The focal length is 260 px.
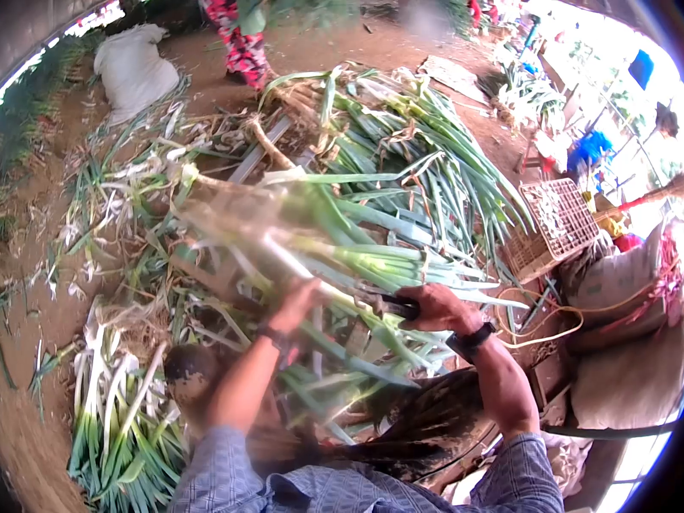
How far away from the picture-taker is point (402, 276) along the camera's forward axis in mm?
594

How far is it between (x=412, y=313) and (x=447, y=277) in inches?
9.13

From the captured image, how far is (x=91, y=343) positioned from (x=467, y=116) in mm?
2289

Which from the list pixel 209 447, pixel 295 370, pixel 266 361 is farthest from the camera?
pixel 295 370

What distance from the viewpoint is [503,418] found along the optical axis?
30.4cm

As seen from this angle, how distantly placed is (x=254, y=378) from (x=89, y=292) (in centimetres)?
107.8

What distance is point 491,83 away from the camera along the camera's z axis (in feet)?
5.458

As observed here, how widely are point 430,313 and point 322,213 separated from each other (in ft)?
1.158

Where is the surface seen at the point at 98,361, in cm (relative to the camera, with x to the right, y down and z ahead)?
(-82.7, 38.6, 55.7)

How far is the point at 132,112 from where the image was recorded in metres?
1.118

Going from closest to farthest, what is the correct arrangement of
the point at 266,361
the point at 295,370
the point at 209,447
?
the point at 209,447 < the point at 266,361 < the point at 295,370

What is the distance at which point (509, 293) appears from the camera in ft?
3.112

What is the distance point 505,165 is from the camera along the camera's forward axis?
1217 millimetres

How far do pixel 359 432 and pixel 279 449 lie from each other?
432mm

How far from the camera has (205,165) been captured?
3.442 ft

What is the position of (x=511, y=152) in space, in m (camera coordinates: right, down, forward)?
(1.082, -0.626, 1.302)

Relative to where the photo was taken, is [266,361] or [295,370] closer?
[266,361]

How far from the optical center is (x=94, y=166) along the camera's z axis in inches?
36.02

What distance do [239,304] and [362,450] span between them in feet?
1.440

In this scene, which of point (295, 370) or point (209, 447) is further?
point (295, 370)

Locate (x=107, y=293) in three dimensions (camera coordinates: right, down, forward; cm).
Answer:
(-104.1, 18.5, 81.3)

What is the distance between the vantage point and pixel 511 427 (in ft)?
0.907
